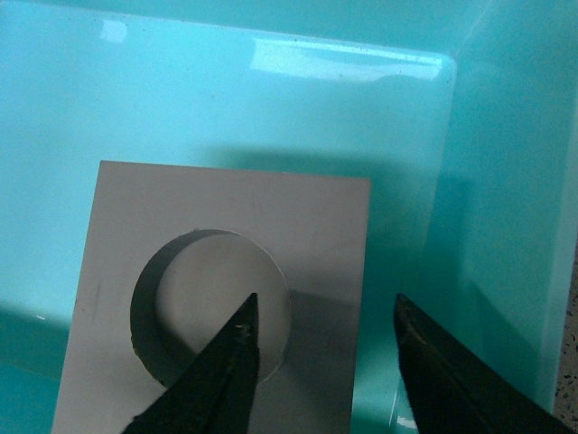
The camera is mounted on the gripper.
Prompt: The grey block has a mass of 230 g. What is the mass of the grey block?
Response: 230 g

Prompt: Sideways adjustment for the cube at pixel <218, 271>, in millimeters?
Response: left: 31 mm

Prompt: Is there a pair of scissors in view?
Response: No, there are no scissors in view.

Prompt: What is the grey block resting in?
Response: A light blue plastic bin

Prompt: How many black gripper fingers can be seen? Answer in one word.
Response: Two

